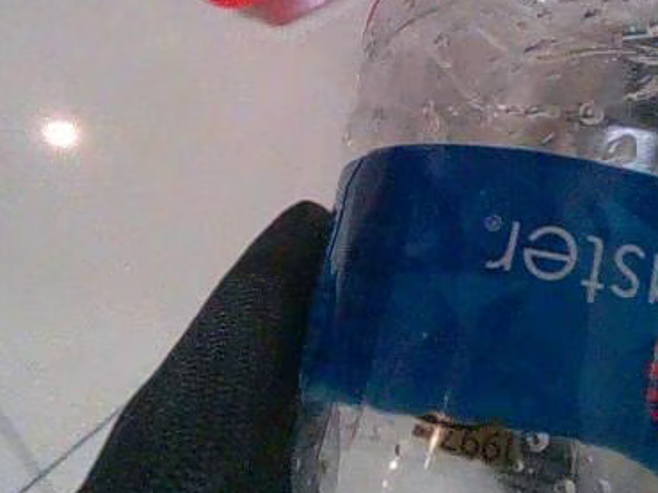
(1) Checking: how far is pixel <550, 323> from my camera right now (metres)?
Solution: 0.063 m or so.
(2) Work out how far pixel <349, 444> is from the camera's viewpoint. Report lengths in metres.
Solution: 0.071 m, roughly.
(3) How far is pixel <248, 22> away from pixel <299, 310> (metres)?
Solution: I get 0.637 m.
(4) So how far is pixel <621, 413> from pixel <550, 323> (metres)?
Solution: It's about 0.010 m.
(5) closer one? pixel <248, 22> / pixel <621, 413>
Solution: Pixel <621, 413> is closer.
